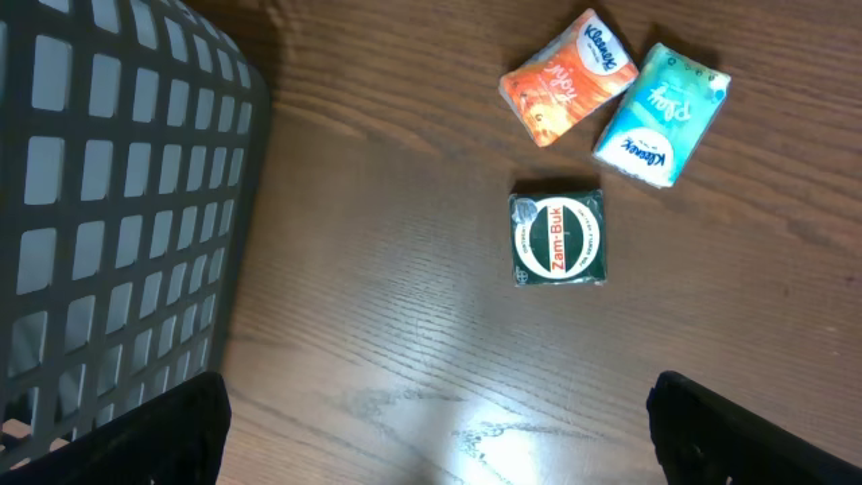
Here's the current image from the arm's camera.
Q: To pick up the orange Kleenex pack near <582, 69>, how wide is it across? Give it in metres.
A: 0.050 m
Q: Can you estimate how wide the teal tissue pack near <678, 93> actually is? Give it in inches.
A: 2.0 in
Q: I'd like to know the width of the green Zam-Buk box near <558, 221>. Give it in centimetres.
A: 6.0 cm
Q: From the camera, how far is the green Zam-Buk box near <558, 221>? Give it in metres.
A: 0.293 m
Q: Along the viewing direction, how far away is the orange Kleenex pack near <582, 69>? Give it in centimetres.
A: 26.8 cm
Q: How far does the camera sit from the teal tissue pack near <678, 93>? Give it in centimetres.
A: 26.4 cm
